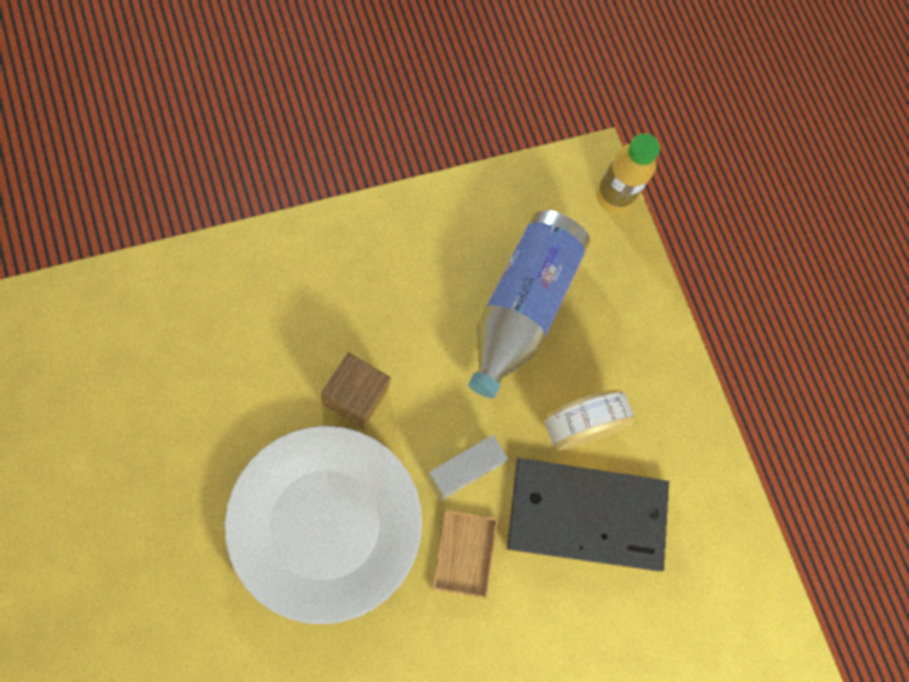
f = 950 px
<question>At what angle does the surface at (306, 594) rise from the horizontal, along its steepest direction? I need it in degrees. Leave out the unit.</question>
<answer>27</answer>
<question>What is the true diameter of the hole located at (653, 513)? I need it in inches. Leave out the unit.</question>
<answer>0.5</answer>
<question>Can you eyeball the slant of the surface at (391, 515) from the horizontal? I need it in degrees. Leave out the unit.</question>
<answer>25</answer>
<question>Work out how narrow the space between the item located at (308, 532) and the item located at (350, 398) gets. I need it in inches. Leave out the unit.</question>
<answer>0.3</answer>
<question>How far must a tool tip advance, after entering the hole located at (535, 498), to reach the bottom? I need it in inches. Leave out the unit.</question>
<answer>0.4</answer>
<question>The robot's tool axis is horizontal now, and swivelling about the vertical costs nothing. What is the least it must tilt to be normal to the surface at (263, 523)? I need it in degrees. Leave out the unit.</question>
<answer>68</answer>
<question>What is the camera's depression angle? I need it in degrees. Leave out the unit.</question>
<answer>72</answer>
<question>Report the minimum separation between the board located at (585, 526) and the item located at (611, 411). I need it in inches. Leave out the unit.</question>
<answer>0.6</answer>
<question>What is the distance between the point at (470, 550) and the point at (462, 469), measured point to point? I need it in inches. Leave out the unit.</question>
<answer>3.3</answer>
